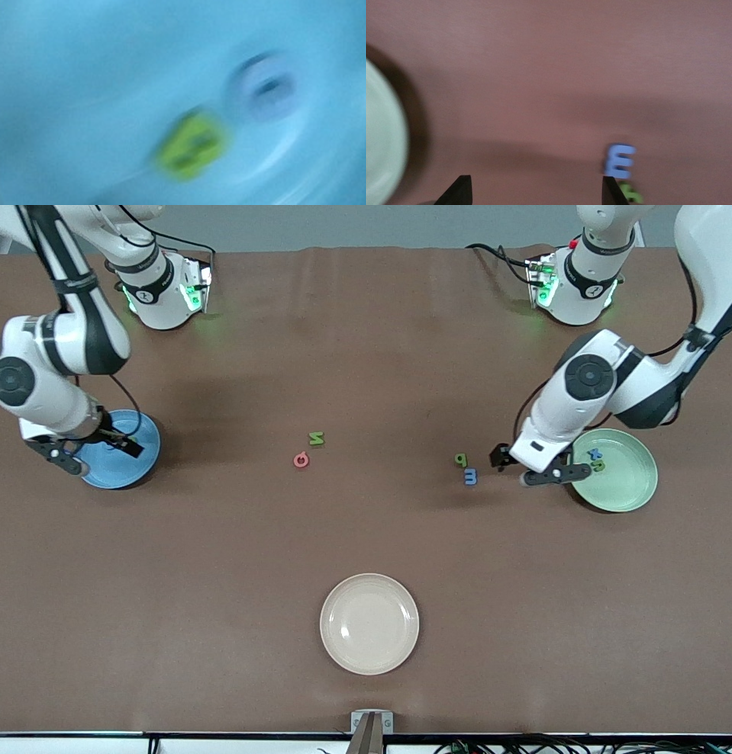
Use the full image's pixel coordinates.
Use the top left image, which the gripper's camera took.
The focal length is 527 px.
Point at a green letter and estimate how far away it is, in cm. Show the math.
Position in the image: (191, 145)
Endpoints: (167, 171), (217, 121)
Span in pixels = √((217 - 167)² + (171 - 121)²) = 71 px
Real span ≈ 3.2 cm
Distance from the camera = focal length × real span / span in pixels = 527 × 3.2 / 71 = 23.8 cm
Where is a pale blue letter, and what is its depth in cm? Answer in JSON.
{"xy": [270, 91], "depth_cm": 24.1}
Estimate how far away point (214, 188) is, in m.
0.249
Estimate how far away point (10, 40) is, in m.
0.212
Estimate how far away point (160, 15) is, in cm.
22.8
